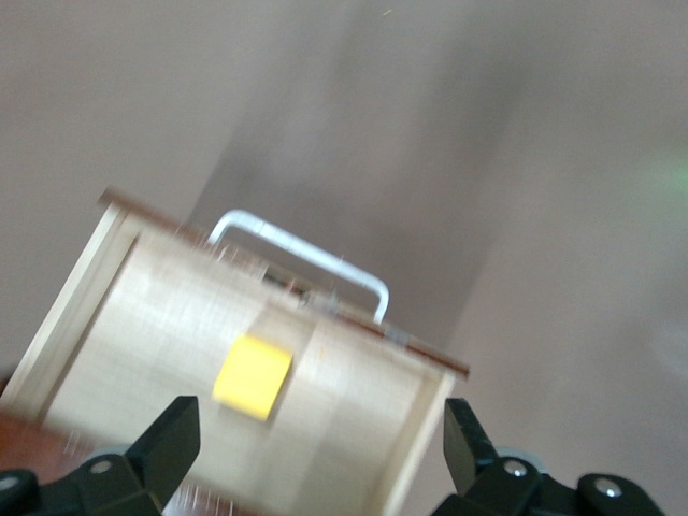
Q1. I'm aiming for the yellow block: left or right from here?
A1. Left.

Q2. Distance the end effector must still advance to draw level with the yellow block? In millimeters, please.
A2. 195 millimeters.

